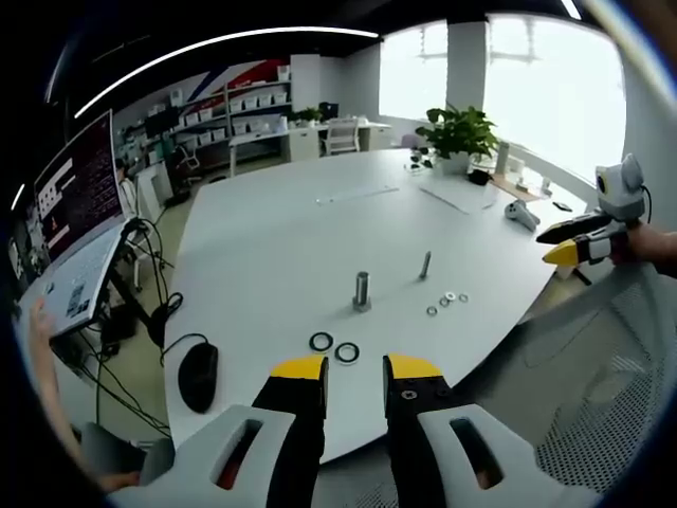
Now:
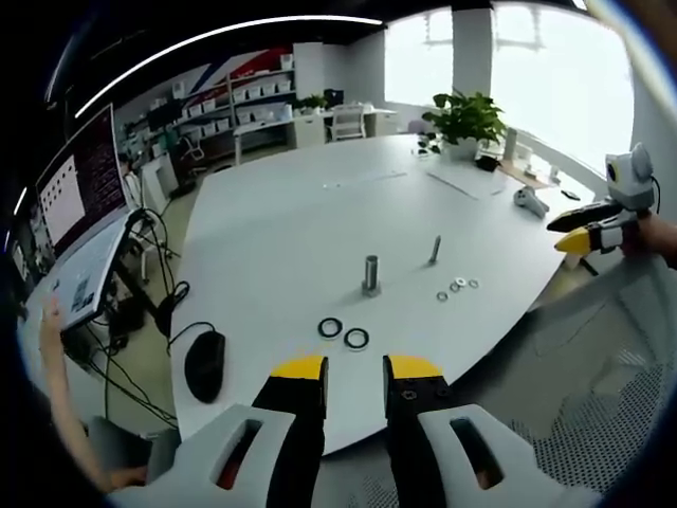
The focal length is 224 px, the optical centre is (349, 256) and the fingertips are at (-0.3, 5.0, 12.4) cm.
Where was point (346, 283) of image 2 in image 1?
[338, 296]
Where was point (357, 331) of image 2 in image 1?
[348, 345]
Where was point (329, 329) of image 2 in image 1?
[320, 343]
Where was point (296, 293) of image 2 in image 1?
[288, 307]
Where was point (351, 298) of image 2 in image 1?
[342, 313]
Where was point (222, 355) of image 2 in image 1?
[215, 366]
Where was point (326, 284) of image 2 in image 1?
[317, 298]
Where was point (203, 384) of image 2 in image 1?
[196, 395]
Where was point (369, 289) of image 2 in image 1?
[360, 304]
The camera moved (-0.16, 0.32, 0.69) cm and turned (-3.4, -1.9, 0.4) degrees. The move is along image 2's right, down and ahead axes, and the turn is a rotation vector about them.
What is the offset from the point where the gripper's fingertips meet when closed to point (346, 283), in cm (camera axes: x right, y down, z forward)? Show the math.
In image 1: (338, 296)
Lens distortion: small
With the camera's turn undone = (338, 296) rotated by (3.4, 1.9, -0.4) degrees = (346, 282)
Disparity in y = 282 − 283 = -1 px, too small to triangulate
Depth ≈ 38.1 cm
Right of the camera = (x − centre x) × depth / focal length = (346 − 349) × 38.1 / 224 = -0.5 cm
Down from the camera = (y − centre y) × depth / focal length = (283 − 256) × 38.1 / 224 = 4.6 cm
Offset = (right, down, depth) − fingertips = (-0.5, 4.6, 38.1) − (-0.3, 5.0, 12.4) = (-0.2, -0.4, 25.7) cm
Would the fingertips close on that exact spot? no
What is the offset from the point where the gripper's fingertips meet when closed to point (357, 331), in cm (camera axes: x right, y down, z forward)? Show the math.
In image 1: (348, 345)
Lens distortion: small
With the camera's turn undone = (348, 345) rotated by (3.4, 1.9, -0.4) degrees = (356, 330)
Disparity in x = 356 − 357 = -1 px, too small to triangulate
Depth ≈ 31.0 cm
Right of the camera ≈ 1.1 cm
Down from the camera ≈ 10.8 cm
Offset = (right, down, depth) − fingertips = (1.1, 10.8, 31.0) − (-0.3, 5.0, 12.4) = (1.4, 5.8, 18.6) cm
Would the fingertips close on that exact spot? no
